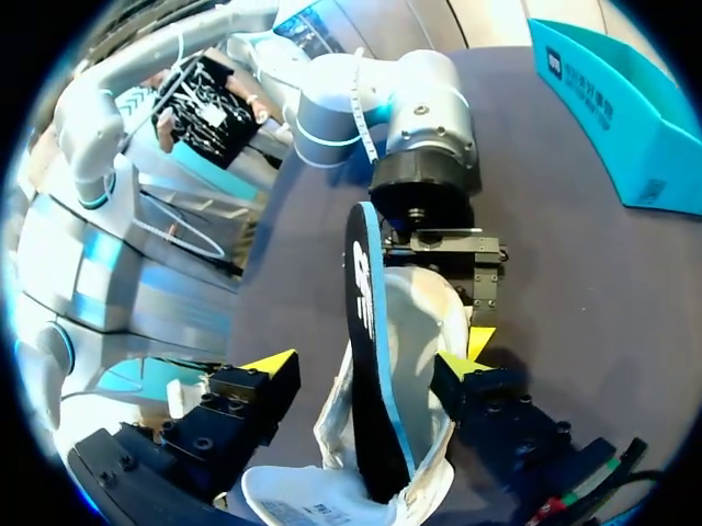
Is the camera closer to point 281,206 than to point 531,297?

no

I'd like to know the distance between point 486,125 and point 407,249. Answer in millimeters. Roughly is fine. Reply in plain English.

258 mm or so.

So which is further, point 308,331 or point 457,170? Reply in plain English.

point 308,331

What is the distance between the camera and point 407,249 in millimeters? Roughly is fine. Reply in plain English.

The camera is 202 mm from point 407,249.

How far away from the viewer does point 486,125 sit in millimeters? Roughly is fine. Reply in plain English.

Its depth is about 268 mm.

